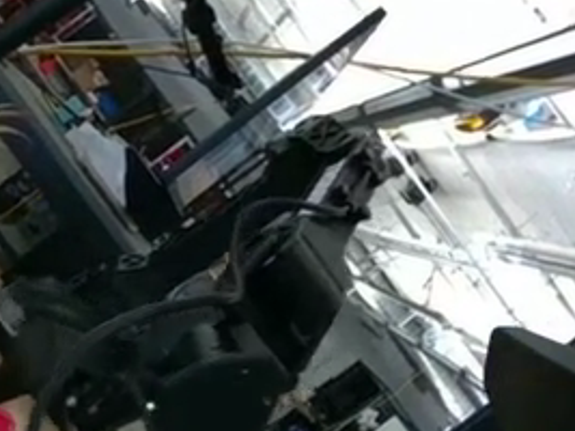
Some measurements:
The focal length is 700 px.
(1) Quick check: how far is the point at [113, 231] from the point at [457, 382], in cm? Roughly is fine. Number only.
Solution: 420
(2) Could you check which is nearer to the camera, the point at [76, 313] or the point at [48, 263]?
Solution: point at [76, 313]
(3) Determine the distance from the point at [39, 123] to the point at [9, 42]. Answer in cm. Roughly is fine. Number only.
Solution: 17
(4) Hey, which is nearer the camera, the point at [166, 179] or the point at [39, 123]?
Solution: point at [39, 123]
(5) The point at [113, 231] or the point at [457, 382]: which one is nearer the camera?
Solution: point at [113, 231]
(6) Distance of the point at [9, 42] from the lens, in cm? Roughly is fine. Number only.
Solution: 132
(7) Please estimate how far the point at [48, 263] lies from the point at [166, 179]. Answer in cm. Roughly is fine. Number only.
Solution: 41
